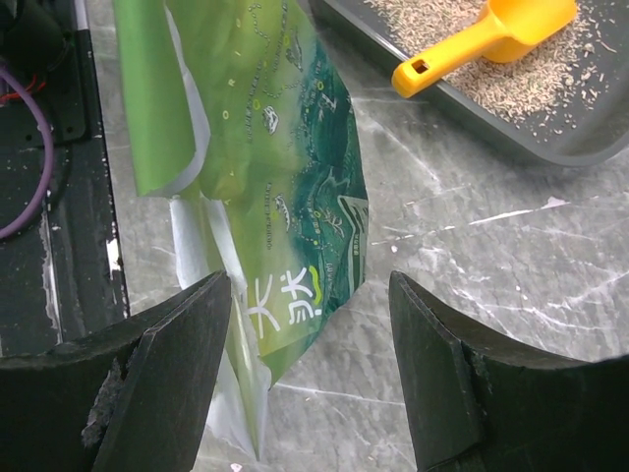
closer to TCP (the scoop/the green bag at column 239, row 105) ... the green bag
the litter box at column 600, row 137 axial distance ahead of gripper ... 0.206 m
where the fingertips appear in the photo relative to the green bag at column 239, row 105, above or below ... below
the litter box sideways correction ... right: 0.252 m
